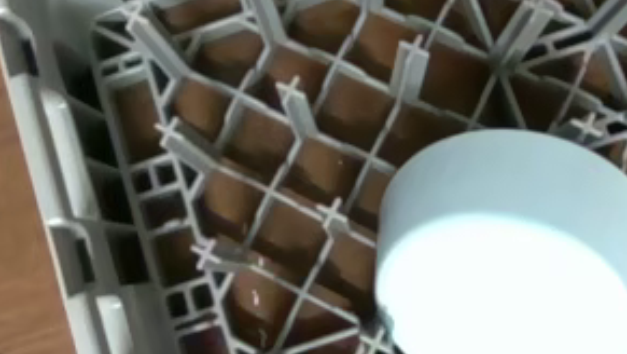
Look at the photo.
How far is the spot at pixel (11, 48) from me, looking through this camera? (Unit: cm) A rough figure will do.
29 cm
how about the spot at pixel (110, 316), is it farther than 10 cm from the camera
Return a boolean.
True
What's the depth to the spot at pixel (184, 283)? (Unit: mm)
358 mm
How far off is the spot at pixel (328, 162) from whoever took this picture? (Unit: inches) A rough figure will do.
15 in
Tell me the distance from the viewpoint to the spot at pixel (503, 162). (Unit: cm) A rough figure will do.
26 cm
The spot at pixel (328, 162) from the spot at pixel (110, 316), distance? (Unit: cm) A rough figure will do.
14 cm
